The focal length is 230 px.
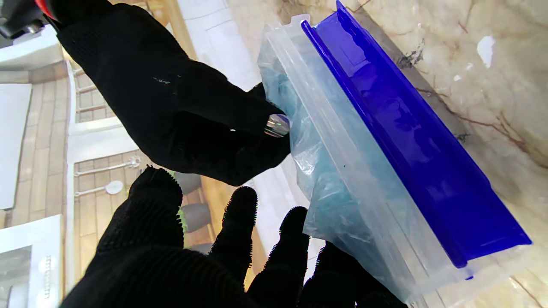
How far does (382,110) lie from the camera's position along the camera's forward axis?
11.7 cm

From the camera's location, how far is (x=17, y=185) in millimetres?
447

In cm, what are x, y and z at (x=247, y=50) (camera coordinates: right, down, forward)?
(-5.4, -29.6, 62.1)

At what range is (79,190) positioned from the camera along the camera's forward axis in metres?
0.46

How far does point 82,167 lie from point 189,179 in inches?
8.70

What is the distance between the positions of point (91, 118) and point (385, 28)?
63.4 centimetres

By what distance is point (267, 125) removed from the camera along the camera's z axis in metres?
0.14

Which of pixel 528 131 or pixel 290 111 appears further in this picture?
pixel 290 111

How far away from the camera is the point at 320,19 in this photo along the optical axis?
22.2 cm

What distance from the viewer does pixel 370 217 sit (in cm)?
10.1

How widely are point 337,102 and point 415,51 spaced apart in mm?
58

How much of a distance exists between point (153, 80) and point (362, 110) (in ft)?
0.36

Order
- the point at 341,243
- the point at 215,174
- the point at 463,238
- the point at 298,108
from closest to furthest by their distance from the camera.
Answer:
1. the point at 463,238
2. the point at 341,243
3. the point at 298,108
4. the point at 215,174

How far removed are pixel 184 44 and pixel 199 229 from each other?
48.9 cm

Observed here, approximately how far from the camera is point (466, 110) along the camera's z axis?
0.12 m

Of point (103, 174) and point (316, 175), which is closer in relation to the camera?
point (316, 175)

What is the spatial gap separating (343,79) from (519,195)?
97 mm

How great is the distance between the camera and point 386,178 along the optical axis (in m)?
0.10

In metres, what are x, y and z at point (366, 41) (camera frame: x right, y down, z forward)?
(0.055, -0.067, 0.129)

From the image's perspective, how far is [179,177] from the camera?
500 mm

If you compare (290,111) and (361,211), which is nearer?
(361,211)

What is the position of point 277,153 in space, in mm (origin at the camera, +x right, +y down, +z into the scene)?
(6, -6, 161)

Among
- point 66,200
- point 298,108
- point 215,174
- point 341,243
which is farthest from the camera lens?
point 66,200
